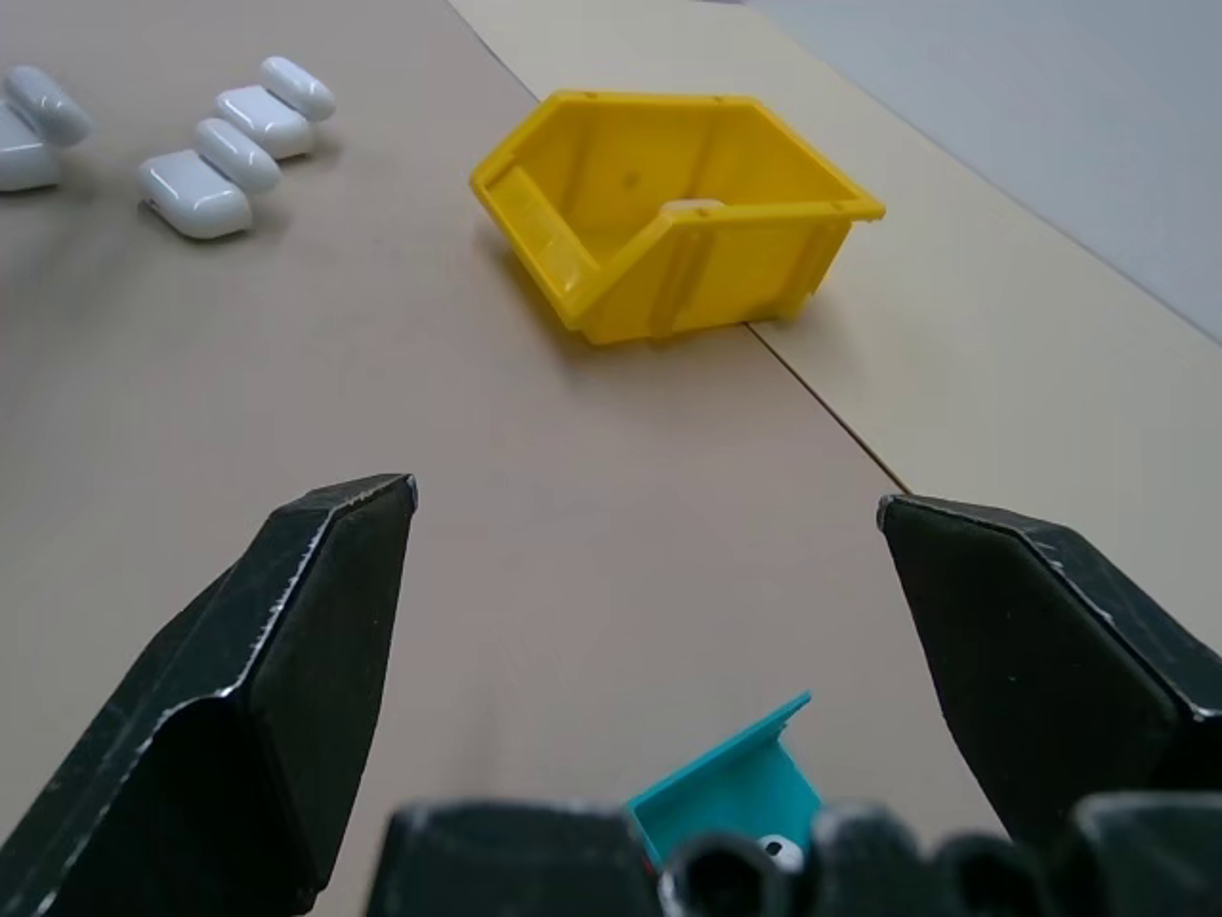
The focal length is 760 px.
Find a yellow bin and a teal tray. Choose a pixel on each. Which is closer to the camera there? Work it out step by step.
Yellow bin: at (669, 230), depth ≈ 30.1 cm
Teal tray: at (736, 791), depth ≈ 21.3 cm
Compare the depths: 21.3 < 30.1
Closer: teal tray
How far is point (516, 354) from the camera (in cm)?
32.6
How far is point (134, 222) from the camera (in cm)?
32.1
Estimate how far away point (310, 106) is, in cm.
38.0
